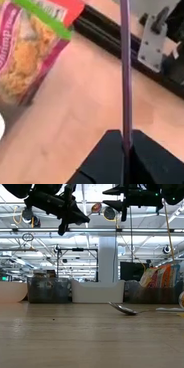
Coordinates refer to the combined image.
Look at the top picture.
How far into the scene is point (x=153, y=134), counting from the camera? Roughly 54 cm from the viewpoint.
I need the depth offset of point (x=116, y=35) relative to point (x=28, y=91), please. It's 25 cm deeper.
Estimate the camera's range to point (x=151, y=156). It's about 8 cm away.
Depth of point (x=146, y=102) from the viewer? About 58 cm.
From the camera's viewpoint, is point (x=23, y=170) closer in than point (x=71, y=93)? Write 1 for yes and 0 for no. 1
